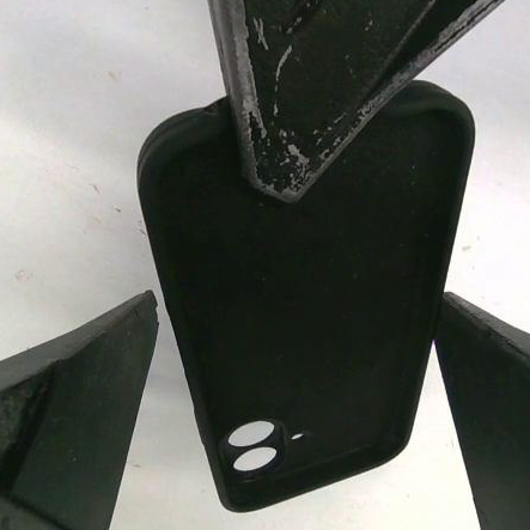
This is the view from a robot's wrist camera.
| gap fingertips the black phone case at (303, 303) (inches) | 0.7 |
